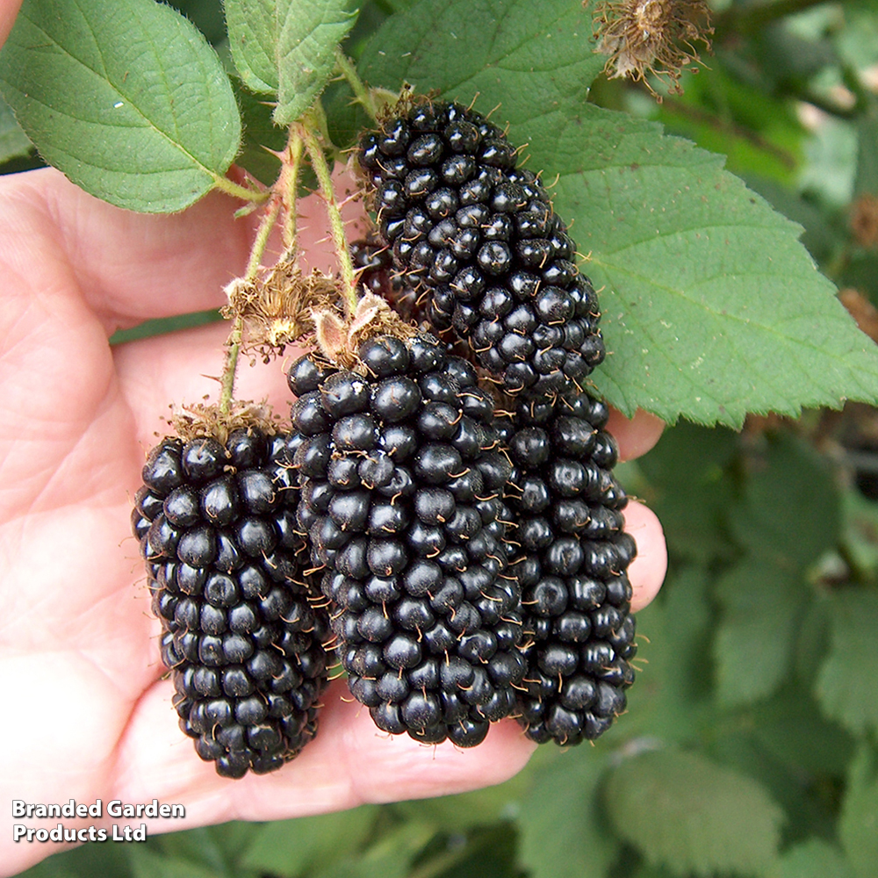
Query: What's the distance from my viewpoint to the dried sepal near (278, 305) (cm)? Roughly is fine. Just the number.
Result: 15
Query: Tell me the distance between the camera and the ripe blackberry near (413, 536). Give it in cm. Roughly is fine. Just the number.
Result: 14
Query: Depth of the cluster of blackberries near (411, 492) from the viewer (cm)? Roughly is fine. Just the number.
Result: 14
